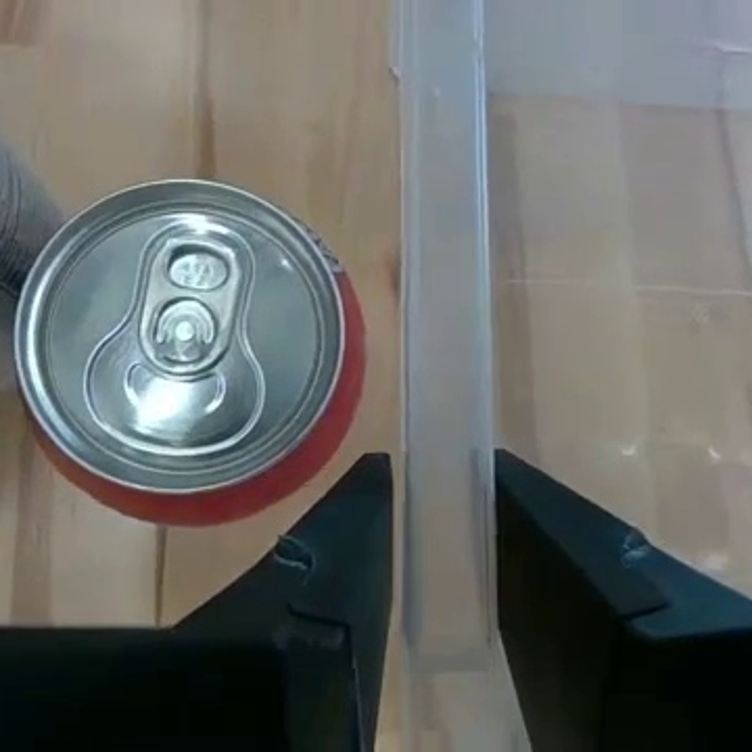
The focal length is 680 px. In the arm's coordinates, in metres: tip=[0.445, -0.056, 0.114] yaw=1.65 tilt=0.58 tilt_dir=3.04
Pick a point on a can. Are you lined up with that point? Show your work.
Can: pixel (191, 331)
Going straight down, the gripper lands at: (447, 489)
Gap right in the image ≈ -0.042 m
Gap up in the image ≈ 0.025 m
Image right, in the arm's axes = (cos(yaw), sin(yaw)) = (cos(1.65), sin(1.65)) = (-0.079, 0.997)
Image up, in the arm's axes = (-sin(yaw), cos(yaw)) = (-0.997, -0.079)
Move = gap right × image right + gap up × image up = -0.042 × (-0.079, 0.997) + 0.025 × (-0.997, -0.079) = (-0.022, -0.044) m
New position = tip + move = (0.445, -0.056) + (-0.022, -0.044) = (0.423, -0.100) m
Length of the move = √((-0.022)² + (-0.044)²) = 0.049 m
Lined up (within 0.02 m)? 0.049 ≥ 0.02, so no
